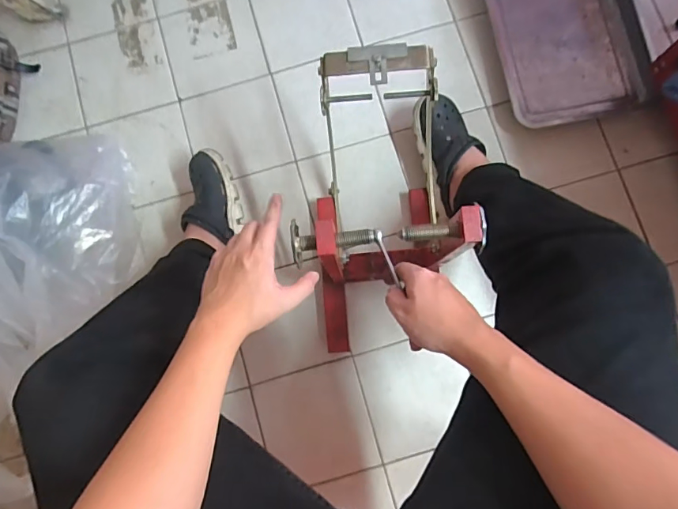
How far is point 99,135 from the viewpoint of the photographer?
870mm

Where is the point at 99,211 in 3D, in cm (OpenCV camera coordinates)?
(-41.7, -7.5, 78.6)

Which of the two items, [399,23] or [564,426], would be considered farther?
[399,23]

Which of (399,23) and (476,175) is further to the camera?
(399,23)

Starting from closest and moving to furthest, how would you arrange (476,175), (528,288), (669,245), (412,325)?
(412,325) → (528,288) → (476,175) → (669,245)

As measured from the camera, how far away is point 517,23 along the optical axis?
34.94 inches

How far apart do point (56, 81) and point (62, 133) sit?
0.356ft

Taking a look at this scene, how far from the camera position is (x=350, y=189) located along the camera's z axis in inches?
34.66

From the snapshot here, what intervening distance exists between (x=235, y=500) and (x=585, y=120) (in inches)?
33.96

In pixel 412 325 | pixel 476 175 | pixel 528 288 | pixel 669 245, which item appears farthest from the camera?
pixel 669 245

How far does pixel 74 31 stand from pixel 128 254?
508mm

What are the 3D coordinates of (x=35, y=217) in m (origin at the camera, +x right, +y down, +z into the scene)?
(-0.504, -0.061, 0.750)

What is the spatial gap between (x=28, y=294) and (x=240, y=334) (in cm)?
41.0

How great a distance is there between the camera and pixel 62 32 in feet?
3.06

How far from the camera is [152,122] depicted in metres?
0.90

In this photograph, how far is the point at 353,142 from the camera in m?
0.88

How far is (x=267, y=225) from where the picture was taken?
0.47 m

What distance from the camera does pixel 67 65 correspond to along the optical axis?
0.91m

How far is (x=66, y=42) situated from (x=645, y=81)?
1134 mm

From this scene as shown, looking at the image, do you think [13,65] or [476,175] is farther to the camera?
[13,65]

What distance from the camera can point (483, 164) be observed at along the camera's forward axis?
0.77 metres

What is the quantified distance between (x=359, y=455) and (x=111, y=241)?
0.57 m

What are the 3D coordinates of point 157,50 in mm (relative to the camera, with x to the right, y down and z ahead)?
(-369, -415, 920)
